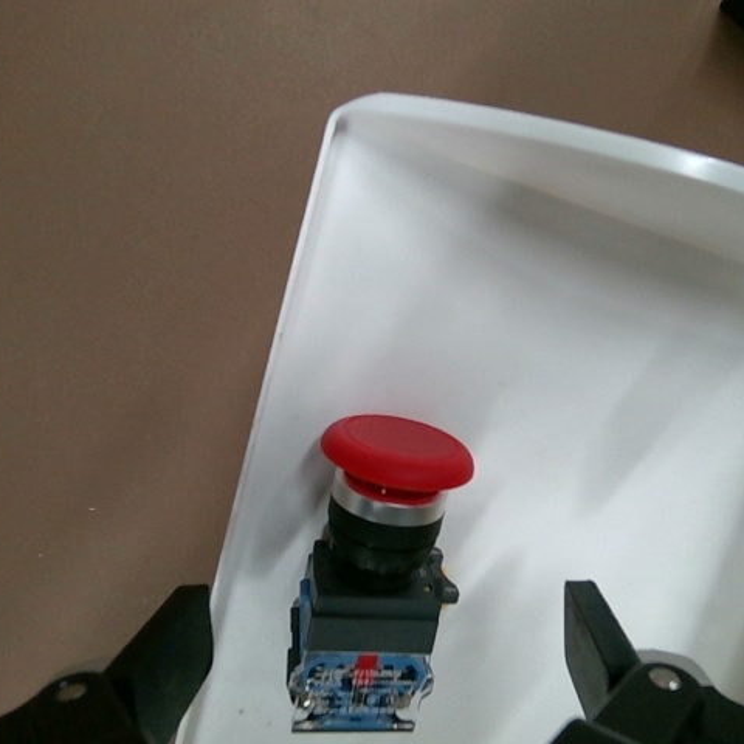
- tool tip to the button seen at (374, 575): 21mm
